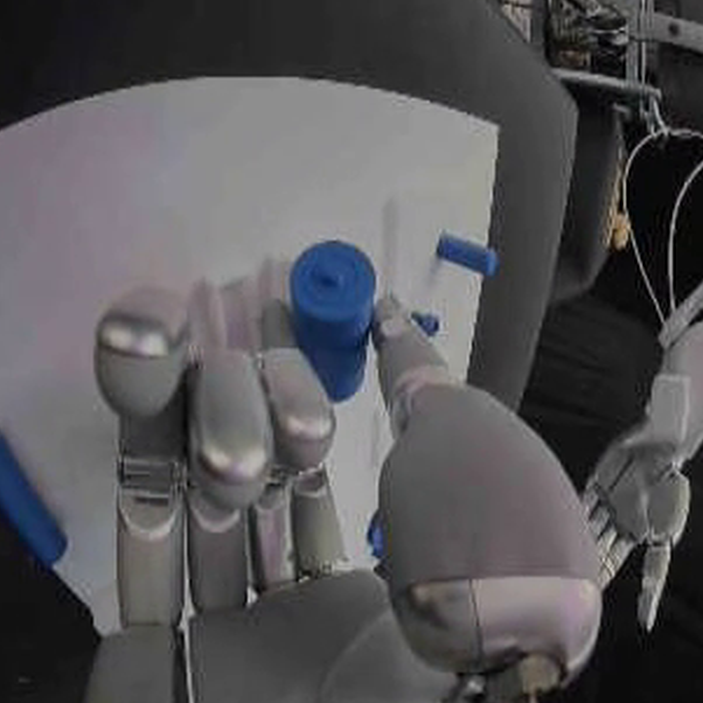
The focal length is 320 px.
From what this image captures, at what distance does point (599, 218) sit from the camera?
110.1 centimetres

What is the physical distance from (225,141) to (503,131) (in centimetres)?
26.7

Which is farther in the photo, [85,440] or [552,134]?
[552,134]

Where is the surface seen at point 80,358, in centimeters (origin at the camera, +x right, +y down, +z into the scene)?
(-10.0, 0.0, 9.1)

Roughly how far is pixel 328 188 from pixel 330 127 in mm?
24

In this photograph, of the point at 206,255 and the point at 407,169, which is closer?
the point at 206,255

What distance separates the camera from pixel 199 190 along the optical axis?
0.108m

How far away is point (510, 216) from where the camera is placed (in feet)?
1.049

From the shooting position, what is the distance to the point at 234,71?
102 millimetres

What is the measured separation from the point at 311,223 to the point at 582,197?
4.851 feet

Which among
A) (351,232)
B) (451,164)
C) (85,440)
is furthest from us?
(451,164)

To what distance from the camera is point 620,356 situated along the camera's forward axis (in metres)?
1.643

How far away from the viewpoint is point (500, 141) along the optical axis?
25.8 centimetres

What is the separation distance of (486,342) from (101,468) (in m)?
0.387

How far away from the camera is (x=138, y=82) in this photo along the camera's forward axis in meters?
0.081

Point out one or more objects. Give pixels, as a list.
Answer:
- flat blue bar (19,498)

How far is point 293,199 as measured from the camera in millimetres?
136

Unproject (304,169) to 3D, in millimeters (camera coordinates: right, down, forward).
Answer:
(-21, -67, 136)
